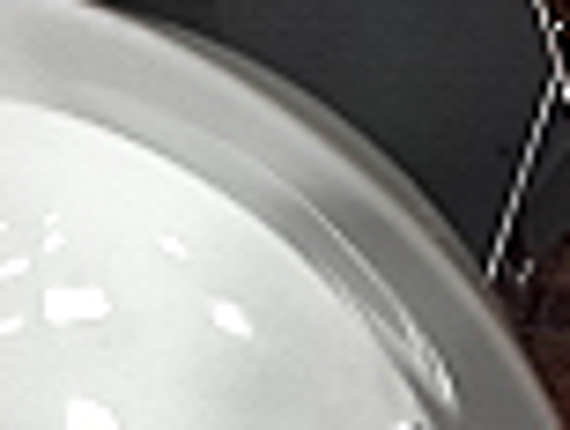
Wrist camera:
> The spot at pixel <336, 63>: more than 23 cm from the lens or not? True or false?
True.
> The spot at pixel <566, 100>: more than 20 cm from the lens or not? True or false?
True.
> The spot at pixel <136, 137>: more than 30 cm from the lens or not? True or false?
False.
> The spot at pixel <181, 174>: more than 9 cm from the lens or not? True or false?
True.
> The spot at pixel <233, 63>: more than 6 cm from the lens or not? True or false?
True.
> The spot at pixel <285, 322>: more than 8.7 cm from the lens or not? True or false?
True.
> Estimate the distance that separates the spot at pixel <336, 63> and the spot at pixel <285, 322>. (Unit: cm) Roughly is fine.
Around 34 cm.
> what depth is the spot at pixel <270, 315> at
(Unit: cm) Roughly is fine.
Around 16 cm.
